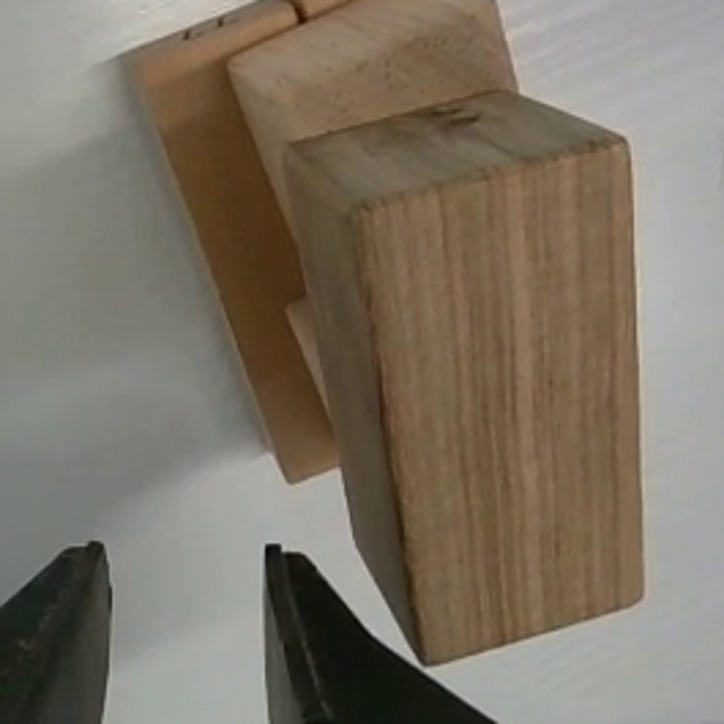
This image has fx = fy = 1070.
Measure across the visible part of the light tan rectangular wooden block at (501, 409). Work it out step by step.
Actual span: about 6.2 cm
Endpoints: (447, 107), (541, 629)
Apparent span = sqrt((541 - 447)^2 + (629 - 107)^2) = 530 px
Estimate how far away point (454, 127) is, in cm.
11.9
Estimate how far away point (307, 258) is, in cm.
13.2
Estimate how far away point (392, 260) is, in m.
0.10
